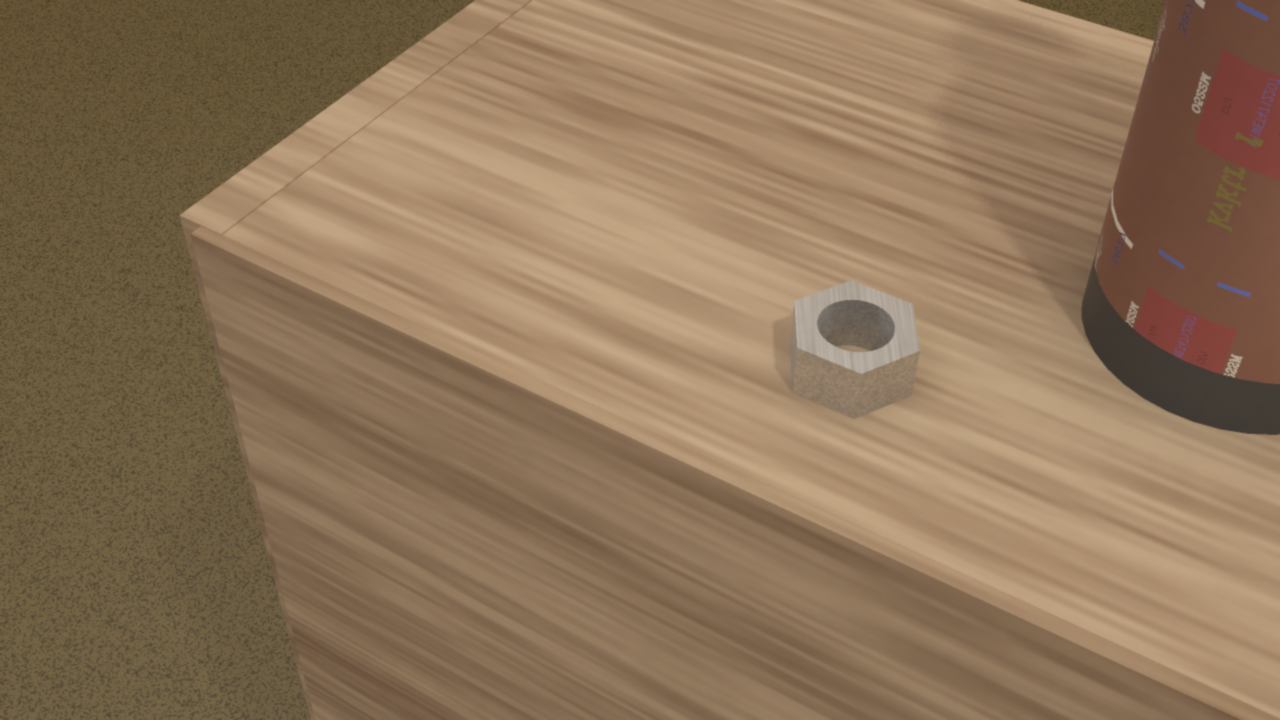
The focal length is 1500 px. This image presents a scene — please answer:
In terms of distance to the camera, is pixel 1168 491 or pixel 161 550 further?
pixel 161 550

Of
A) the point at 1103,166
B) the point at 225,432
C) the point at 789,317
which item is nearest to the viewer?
the point at 789,317

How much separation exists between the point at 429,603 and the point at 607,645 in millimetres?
63

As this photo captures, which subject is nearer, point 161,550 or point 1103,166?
point 1103,166

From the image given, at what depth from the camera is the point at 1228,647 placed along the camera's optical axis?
0.277 m

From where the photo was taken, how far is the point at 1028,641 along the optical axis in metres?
0.285

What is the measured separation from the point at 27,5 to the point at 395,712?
3.875 feet

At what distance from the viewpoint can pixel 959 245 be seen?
0.361m

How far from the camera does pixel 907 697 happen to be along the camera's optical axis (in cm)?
31.6

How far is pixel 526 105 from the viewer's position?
0.403 metres

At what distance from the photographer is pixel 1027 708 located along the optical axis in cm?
29.7

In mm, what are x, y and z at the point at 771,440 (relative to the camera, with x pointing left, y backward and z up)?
(-28, -315, -17)

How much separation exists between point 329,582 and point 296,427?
0.215 feet

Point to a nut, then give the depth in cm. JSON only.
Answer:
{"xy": [857, 327], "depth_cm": 33.2}

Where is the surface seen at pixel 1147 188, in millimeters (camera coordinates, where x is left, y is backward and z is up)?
(-102, -301, 34)

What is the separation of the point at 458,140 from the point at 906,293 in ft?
0.408

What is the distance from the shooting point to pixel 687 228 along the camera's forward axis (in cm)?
36.6

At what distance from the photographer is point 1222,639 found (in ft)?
0.914
